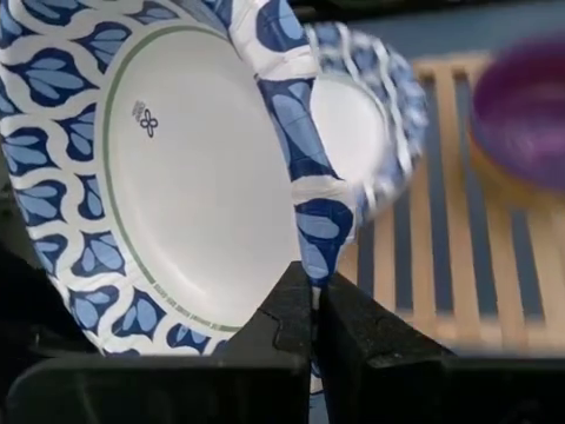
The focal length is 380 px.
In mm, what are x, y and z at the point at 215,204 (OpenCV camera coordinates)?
(-27, -3, 153)

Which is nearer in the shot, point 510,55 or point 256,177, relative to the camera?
point 256,177

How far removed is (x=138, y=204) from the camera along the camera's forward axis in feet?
0.568

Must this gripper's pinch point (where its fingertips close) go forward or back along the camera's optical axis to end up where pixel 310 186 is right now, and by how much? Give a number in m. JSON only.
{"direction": "back", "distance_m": 0.026}

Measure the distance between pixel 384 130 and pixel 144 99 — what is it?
0.661 ft

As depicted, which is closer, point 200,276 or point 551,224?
point 200,276

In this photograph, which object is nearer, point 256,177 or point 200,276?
point 256,177

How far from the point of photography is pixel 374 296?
0.277 metres

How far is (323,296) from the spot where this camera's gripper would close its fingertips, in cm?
2.5

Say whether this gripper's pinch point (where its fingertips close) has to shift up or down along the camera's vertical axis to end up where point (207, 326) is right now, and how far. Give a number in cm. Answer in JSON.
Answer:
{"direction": "down", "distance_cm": 3.0}

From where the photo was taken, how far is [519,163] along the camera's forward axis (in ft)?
0.755

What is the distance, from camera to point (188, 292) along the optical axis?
0.166 meters

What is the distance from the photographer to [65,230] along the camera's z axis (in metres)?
0.166

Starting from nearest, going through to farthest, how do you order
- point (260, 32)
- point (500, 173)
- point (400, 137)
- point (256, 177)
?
point (260, 32) < point (256, 177) < point (500, 173) < point (400, 137)

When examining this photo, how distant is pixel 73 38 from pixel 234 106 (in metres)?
0.070

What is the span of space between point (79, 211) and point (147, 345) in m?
0.067

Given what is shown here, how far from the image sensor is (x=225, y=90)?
0.141 metres

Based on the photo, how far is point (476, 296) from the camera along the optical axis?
0.257m

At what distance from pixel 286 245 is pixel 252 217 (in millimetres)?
18

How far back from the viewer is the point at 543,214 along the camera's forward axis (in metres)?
0.264

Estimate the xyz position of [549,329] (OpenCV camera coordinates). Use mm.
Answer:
(172, 76, 244)

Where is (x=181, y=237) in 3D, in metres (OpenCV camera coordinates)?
(-0.044, 0.011, 0.166)

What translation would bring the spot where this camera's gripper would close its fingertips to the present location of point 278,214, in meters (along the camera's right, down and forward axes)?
(-0.011, -0.018, 0.027)

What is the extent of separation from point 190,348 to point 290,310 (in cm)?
10.0

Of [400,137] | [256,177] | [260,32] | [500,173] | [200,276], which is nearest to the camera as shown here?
[260,32]

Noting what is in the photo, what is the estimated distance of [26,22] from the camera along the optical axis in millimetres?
138

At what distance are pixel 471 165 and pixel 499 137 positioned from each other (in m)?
0.027
